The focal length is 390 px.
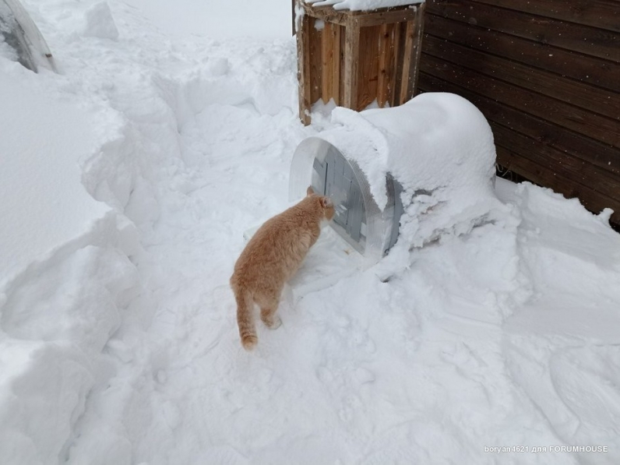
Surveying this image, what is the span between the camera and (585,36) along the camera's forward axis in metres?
3.31

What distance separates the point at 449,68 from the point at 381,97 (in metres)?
0.90

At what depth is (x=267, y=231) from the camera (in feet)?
8.94

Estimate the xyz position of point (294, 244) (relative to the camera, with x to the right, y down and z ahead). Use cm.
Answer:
(-11, 8, 278)

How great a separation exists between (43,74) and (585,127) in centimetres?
521

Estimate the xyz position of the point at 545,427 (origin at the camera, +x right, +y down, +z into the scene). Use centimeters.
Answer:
(127, 105, 210)

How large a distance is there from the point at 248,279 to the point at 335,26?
3.48 metres

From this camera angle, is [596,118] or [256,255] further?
[596,118]

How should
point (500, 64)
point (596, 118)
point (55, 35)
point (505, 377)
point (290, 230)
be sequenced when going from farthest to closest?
point (55, 35), point (500, 64), point (596, 118), point (290, 230), point (505, 377)

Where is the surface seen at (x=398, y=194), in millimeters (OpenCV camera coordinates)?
(641, -277, 2815)

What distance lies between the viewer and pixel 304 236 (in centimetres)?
284

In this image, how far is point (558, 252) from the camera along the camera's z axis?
3188 millimetres

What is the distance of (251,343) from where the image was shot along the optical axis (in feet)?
7.58

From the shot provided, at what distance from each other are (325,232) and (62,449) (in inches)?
91.8

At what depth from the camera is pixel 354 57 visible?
3.99 meters

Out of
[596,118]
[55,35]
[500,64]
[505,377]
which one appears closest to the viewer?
[505,377]

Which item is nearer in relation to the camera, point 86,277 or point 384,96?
point 86,277

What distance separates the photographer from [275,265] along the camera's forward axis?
261 centimetres

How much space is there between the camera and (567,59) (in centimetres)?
350

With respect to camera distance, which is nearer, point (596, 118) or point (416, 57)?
point (596, 118)

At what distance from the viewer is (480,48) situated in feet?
14.1

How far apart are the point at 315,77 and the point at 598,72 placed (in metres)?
3.00

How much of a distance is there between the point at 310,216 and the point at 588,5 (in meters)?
2.93
